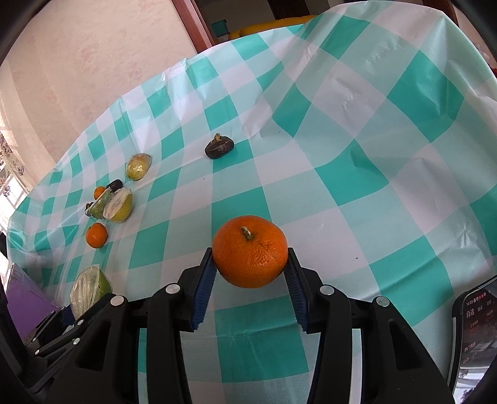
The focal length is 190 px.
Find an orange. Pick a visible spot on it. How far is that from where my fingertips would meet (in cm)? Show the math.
Where the fingertips would meet: at (251, 259), depth ≈ 12.9 cm
Orange: at (249, 247), depth ≈ 9.8 cm
Forward = object depth - fingertip depth = 9.8 - 12.9 = -3.1 cm
Right of the fingertips ≈ -0.1 cm
Down from the fingertips ≈ -1.5 cm
Total distance = √(forward² + right² + down²) = √((-3.1)² + (-0.1)² + (-1.5)²) = 3.4 cm
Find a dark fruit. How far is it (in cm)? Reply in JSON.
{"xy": [221, 145], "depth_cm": 25.7}
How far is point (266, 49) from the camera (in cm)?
27.6
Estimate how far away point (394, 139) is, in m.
0.119
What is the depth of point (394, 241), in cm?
11.1
